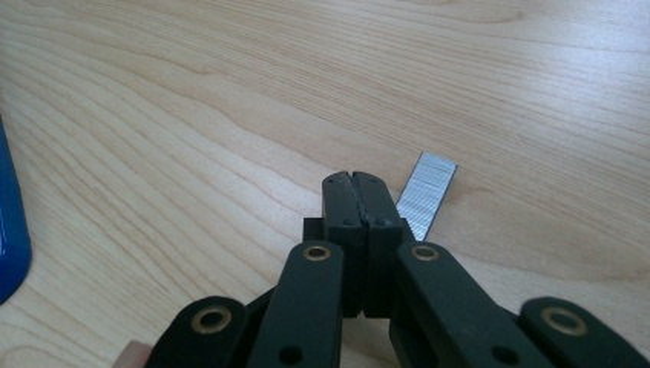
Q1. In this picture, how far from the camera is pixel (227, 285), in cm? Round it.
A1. 11 centimeters

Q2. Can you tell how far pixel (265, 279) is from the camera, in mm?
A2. 108 millimeters

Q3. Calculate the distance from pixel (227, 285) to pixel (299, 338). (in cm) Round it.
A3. 7 centimeters

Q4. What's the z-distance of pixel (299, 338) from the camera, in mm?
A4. 50 millimeters

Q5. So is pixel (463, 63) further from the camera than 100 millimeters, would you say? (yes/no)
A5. yes

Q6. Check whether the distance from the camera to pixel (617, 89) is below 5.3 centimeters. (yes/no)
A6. no

